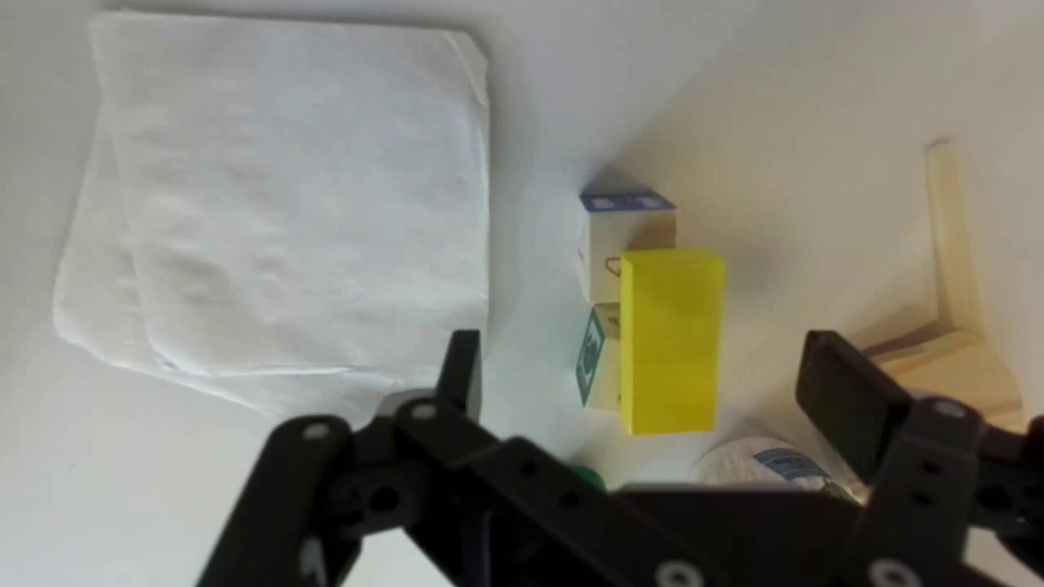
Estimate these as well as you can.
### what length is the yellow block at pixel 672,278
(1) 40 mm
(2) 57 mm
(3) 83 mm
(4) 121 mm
2

